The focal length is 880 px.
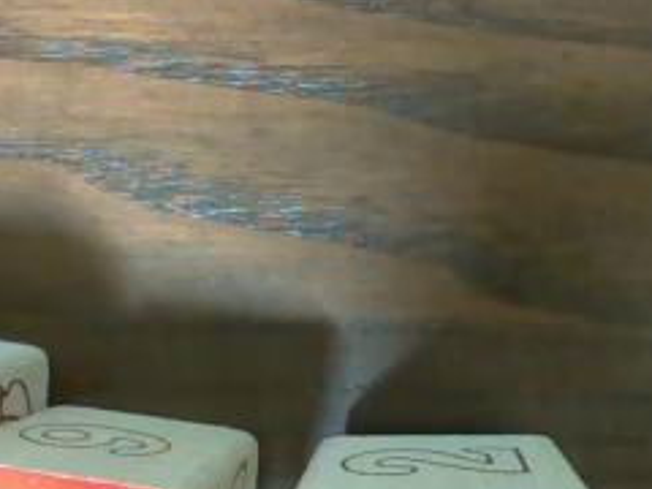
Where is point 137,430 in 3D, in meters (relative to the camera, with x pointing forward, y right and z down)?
(0.111, -0.023, 0.023)

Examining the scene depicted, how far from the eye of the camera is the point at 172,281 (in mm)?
120

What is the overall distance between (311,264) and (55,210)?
3.5 cm

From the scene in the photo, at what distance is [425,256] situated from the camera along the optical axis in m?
0.114

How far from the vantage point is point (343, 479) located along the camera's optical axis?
0.086 meters

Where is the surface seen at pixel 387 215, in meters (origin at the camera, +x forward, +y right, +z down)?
(0.115, 0.008, -0.004)

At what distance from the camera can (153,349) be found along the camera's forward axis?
0.120 meters

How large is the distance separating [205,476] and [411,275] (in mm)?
37

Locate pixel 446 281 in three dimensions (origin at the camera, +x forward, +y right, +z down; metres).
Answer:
(0.113, 0.016, 0.005)

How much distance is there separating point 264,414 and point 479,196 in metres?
0.040

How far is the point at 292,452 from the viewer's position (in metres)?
0.117

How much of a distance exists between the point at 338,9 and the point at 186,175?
29 mm

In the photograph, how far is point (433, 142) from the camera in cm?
11.4

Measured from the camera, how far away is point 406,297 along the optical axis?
0.114 metres

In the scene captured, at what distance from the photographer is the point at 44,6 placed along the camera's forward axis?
123mm

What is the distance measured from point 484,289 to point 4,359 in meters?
0.061

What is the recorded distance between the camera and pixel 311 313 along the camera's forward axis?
117mm
